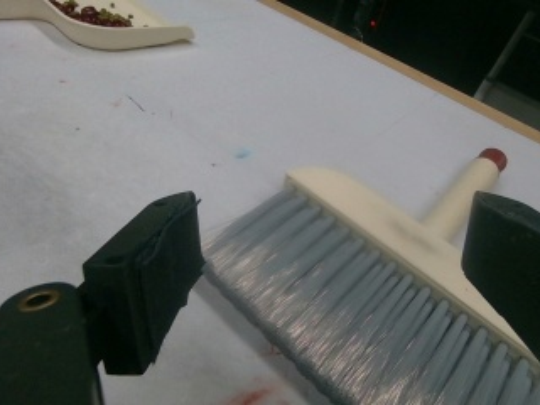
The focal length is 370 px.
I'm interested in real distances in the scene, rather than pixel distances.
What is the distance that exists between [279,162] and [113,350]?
189mm

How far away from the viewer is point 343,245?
180 mm

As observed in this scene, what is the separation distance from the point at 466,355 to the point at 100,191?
19.0 cm

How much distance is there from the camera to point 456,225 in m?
0.211

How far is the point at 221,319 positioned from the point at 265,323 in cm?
2.0

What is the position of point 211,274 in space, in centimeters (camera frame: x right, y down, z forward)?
(-2.5, 3.1, 16.0)

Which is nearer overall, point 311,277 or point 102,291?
point 102,291

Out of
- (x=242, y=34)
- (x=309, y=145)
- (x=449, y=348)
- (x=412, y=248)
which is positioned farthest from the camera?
(x=242, y=34)

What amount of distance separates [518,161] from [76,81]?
37.0 centimetres

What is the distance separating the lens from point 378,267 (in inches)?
6.76

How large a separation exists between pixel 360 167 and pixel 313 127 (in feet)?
0.179

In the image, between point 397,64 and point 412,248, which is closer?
point 412,248

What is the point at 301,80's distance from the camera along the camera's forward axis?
34.8 cm

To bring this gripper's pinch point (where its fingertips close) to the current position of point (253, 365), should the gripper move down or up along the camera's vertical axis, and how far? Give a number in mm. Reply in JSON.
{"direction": "down", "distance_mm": 57}

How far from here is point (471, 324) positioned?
154mm

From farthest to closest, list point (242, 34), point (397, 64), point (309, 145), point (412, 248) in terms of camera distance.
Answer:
point (397, 64), point (242, 34), point (309, 145), point (412, 248)

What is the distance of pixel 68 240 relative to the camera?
0.568ft

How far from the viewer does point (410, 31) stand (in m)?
1.680

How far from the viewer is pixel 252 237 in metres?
0.173

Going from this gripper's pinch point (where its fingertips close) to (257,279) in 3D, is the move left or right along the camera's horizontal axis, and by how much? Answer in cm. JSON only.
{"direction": "left", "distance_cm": 2.4}

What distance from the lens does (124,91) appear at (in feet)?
0.893

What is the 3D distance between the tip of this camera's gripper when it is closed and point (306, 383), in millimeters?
71

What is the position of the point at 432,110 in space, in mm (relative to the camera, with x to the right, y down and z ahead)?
(165, -93, 358)

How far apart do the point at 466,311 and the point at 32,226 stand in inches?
7.81

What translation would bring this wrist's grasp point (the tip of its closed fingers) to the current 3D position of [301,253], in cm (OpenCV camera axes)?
(-0.4, 1.8, 6.1)

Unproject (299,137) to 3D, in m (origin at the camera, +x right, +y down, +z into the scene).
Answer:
(0.023, -0.049, 0.275)

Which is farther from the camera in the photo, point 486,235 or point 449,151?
point 449,151
